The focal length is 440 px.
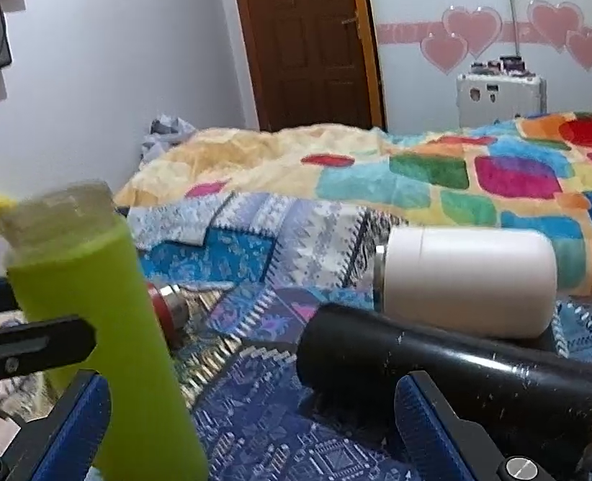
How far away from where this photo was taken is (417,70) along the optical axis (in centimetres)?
201.7

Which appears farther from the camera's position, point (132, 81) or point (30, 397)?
point (132, 81)

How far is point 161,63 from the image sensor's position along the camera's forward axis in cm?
210.9

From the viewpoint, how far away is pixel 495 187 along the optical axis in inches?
28.08

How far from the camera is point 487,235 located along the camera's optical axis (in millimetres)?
314

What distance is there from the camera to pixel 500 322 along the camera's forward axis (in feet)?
0.96

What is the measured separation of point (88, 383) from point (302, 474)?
0.576 ft

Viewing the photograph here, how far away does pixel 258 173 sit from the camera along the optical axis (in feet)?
2.60

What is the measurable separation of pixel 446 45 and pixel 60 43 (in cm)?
171.0

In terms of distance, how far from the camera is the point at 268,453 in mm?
251

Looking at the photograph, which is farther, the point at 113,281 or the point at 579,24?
the point at 579,24

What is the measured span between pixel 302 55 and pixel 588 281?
101.05 inches

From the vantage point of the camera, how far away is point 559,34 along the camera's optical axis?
1.66m

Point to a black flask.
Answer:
(451, 387)

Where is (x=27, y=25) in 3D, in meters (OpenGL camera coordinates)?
(-0.970, 0.825, -1.295)

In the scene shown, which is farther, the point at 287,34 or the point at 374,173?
the point at 287,34

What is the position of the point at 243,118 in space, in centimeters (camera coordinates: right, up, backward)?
(-35.3, 85.6, -302.4)

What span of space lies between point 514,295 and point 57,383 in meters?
0.29
